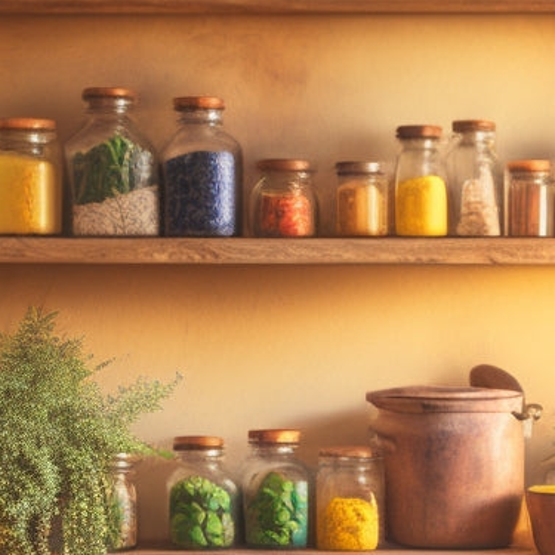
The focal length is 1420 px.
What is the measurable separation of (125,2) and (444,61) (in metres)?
0.64

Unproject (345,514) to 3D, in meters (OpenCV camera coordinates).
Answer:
(0.12, 0.43, 2.55)

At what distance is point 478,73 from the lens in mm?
2830

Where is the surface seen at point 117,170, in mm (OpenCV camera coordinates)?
(-289, -194, 2623)

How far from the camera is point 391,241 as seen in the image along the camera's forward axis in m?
2.57

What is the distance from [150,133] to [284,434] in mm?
686

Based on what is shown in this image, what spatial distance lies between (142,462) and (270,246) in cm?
57

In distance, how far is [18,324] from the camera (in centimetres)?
290

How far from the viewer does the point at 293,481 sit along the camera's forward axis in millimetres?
2613

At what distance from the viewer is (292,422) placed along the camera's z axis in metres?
2.85

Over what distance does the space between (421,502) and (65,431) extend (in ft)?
2.12

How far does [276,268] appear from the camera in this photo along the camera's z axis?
2869mm

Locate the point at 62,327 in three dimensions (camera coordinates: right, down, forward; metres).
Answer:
(-0.43, 0.10, 2.89)

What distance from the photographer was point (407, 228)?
261 cm

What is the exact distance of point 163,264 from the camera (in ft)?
9.37

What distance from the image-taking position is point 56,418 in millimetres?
2502

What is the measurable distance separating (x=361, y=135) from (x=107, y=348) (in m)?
0.67

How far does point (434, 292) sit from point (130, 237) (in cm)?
63
